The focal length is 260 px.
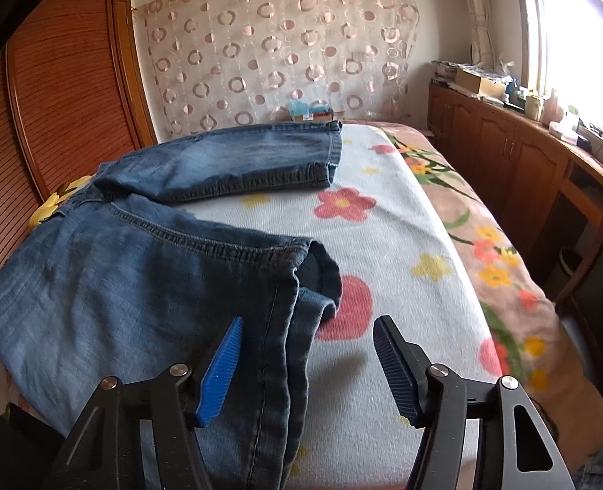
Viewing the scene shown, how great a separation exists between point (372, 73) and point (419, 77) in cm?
39.8

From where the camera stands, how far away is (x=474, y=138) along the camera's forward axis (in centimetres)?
119.7

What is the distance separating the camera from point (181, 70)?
5.124ft

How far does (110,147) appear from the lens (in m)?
0.92

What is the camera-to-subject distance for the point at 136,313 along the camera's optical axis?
0.15 metres

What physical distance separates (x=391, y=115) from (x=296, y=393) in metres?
2.14

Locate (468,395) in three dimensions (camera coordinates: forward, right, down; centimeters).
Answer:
(5.8, 5.3, 4.7)

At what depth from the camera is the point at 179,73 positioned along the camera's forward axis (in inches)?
61.93

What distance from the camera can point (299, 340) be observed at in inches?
4.97

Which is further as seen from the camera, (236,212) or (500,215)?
(500,215)

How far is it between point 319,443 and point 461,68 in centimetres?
195.7

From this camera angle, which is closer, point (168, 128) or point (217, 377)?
point (217, 377)

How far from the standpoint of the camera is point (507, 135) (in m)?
0.89

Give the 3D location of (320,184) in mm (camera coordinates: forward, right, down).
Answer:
(265, 20, -64)

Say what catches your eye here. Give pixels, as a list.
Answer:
- blue denim pants [124,287]

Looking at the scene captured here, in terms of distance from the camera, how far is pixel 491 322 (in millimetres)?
368

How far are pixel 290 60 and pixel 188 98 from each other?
2.872 feet

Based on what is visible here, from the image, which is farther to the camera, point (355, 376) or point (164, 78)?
point (164, 78)
